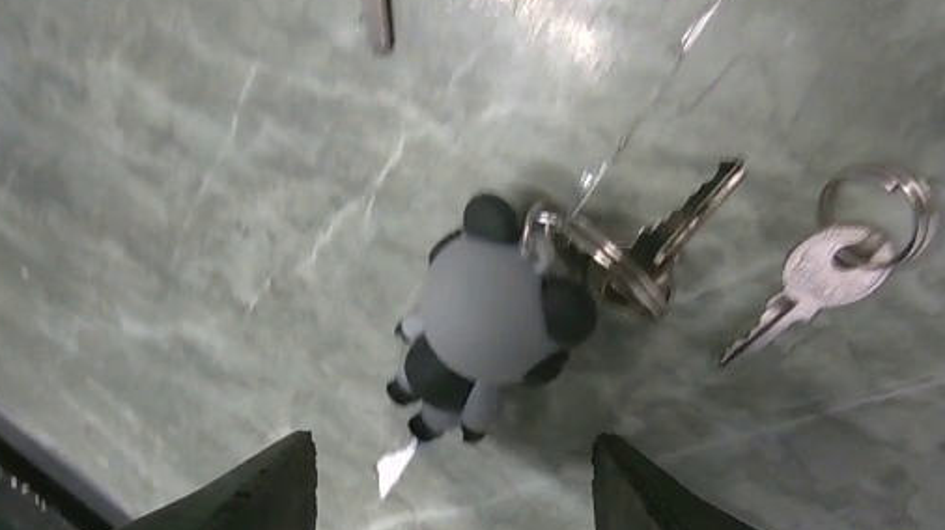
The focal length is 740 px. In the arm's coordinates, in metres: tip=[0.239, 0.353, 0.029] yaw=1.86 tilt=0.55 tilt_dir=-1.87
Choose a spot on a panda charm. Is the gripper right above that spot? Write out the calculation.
Panda charm: at (493, 323)
Where the gripper would land: (458, 441)
Gap right in the image ≈ 0.012 m
Gap up in the image ≈ 0.035 m
Image right, in the arm's axes = (cos(yaw), sin(yaw)) = (cos(1.86), sin(1.86)) = (-0.285, 0.958)
Image up, in the arm's axes = (-sin(yaw), cos(yaw)) = (-0.958, -0.285)
Move = gap right × image right + gap up × image up = 0.012 × (-0.285, 0.958) + 0.035 × (-0.958, -0.285) = (-0.037, 0.002) m
Goal = tip + move = (0.239, 0.353) + (-0.037, 0.002) = (0.202, 0.355) m
Distance to move = √((-0.037)² + 0.002²) = 0.037 m
Lined up (within 0.02 m)? 0.037 ≥ 0.02, so no
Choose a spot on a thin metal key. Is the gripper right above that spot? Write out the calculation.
Thin metal key: at (817, 284)
Where the gripper would land: (458, 441)
Gap right in the image ≈ 0.057 m
Gap up in the image ≈ 0.045 m
Image right, in the arm's axes = (cos(yaw), sin(yaw)) = (cos(1.86), sin(1.86)) = (-0.285, 0.958)
Image up, in the arm's axes = (-sin(yaw), cos(yaw)) = (-0.958, -0.285)
Move = gap right × image right + gap up × image up = 0.057 × (-0.285, 0.958) + 0.045 × (-0.958, -0.285) = (-0.059, 0.042) m
Goal = tip + move = (0.239, 0.353) + (-0.059, 0.042) = (0.180, 0.395) m
Distance to move = √((-0.059)² + 0.042²) = 0.072 m
Lined up (within 0.02 m)? 0.072 ≥ 0.02, so no
